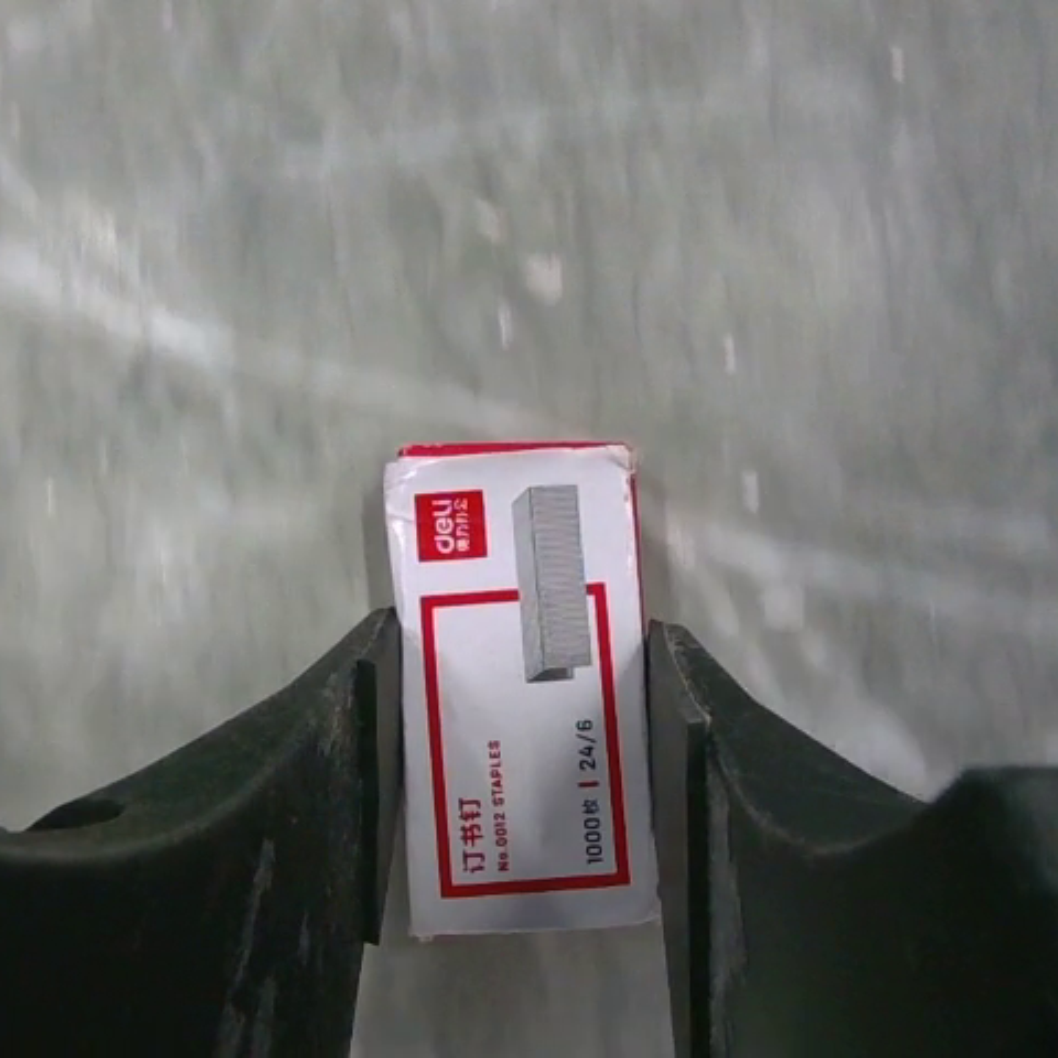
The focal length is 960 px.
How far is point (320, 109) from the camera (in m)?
0.158
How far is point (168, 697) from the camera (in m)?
0.152
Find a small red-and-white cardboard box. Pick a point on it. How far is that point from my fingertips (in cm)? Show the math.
Where the fingertips would meet: pixel (533, 645), depth ~ 14.9 cm
Small red-and-white cardboard box: pixel (510, 516), depth ~ 14.1 cm
Forward = object depth - fingertip depth = 14.1 - 14.9 = -0.8 cm
Right of the fingertips ~ -0.3 cm
Down from the fingertips ~ -2.0 cm
Distance = sqrt(forward**2 + right**2 + down**2) = sqrt((-0.8)**2 + (-0.3)**2 + (-2.0)**2) = 2.2 cm
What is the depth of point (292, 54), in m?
0.158
